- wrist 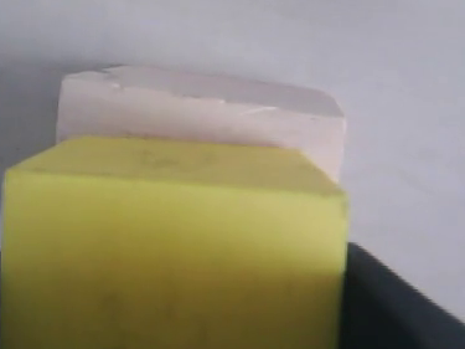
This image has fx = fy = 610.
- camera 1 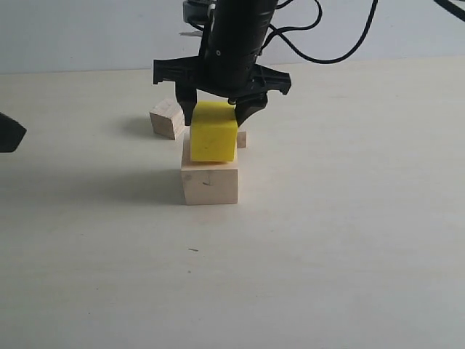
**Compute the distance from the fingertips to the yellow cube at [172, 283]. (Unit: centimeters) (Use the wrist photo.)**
Around 1.9 cm.

